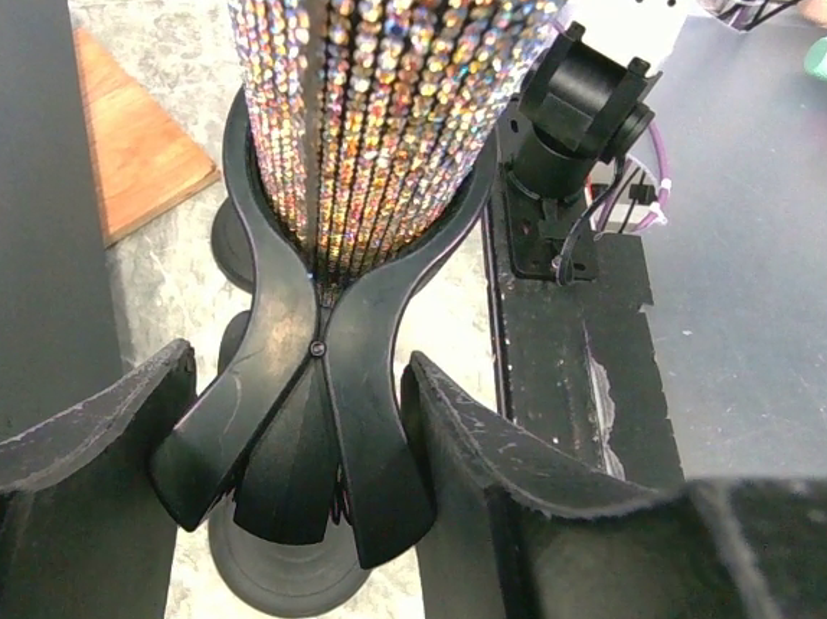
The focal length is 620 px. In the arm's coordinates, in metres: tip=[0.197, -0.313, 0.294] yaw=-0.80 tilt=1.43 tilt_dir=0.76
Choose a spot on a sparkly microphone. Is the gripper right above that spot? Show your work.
Sparkly microphone: pixel (391, 30)
Spot straight below the gripper: (303, 360)
Error right in the picture ≈ 0.009 m
Error up in the picture ≈ -0.004 m
Picture right, in the arm's axes = (cos(yaw), sin(yaw)) = (cos(-0.80), sin(-0.80)) = (0.697, -0.717)
Picture up, in the arm's axes = (-sin(yaw), cos(yaw)) = (0.717, 0.697)
Move = error right × picture right + error up × picture up = 0.009 × (0.697, -0.717) + (-0.004) × (0.717, 0.697) = (0.003, -0.009) m
Goal = tip + move = (0.197, -0.313) + (0.003, -0.009) = (0.200, -0.322) m
Length of the move = √(0.003² + (-0.009)²) = 0.009 m
Lined up (within 0.02 m)? 0.009 < 0.02, so yes
